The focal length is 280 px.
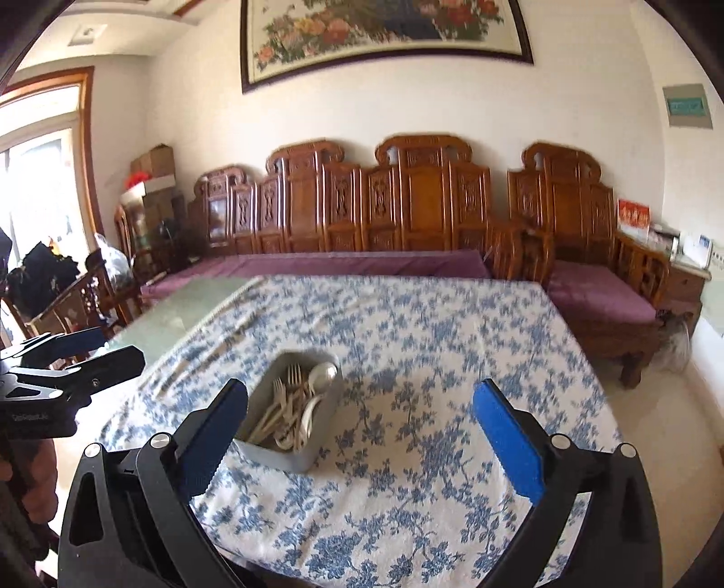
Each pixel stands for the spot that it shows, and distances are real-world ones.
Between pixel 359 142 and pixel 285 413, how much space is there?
147.4cm

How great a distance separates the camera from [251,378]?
1.678 feet

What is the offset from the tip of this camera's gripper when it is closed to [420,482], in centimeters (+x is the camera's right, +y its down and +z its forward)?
(7.7, 19.2, 17.3)

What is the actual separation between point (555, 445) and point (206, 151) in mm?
2305

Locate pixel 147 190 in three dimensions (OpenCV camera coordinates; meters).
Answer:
(-1.557, -0.839, 1.466)

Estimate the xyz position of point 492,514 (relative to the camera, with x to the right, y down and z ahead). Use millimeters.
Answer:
(160, 254, 238)

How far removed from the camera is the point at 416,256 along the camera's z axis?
135.7 centimetres

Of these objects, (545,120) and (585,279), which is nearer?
(585,279)

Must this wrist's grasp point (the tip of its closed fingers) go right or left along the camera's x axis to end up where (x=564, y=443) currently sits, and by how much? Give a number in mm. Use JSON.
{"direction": "right", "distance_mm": 62}

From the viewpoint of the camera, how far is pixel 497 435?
3.39 inches

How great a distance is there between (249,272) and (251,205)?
1.812 feet

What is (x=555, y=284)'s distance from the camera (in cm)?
90.7

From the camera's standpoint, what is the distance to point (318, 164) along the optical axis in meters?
1.459

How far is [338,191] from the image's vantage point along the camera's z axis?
1482 mm

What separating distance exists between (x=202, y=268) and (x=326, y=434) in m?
1.631

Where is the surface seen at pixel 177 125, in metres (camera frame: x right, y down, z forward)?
(-1.499, -1.477, 1.551)

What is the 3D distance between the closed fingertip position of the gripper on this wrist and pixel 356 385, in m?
0.365

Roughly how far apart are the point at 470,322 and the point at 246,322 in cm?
56.9

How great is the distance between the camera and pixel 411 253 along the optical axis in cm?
141.1

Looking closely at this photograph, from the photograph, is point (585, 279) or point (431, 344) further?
point (585, 279)

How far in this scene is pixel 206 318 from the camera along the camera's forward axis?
2.448 ft

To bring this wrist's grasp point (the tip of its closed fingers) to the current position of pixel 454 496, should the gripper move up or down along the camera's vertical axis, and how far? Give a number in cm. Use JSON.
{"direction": "down", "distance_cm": 20.3}

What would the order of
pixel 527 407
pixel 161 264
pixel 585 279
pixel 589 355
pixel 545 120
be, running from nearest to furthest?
pixel 527 407 → pixel 589 355 → pixel 585 279 → pixel 545 120 → pixel 161 264

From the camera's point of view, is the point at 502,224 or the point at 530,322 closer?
the point at 530,322

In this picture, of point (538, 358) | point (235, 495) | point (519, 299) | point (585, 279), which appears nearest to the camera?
point (235, 495)

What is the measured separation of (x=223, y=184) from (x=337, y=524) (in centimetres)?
202.8

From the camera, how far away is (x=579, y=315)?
785 millimetres
